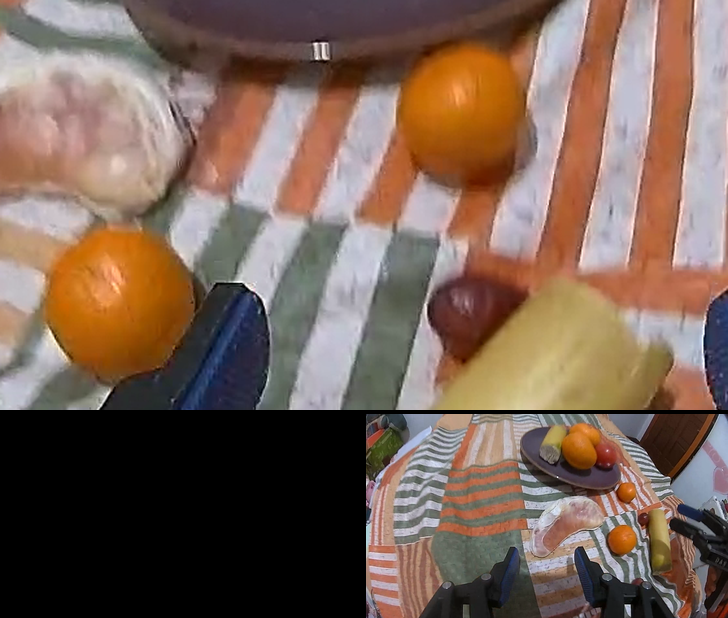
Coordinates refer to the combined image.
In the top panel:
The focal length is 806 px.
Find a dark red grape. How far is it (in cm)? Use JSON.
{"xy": [470, 313], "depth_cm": 17.4}
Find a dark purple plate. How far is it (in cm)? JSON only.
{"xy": [364, 5], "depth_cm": 24.4}
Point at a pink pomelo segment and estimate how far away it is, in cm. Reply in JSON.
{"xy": [52, 141], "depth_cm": 20.9}
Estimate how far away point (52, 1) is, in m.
0.26
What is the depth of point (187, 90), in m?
0.23
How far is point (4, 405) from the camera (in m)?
0.16
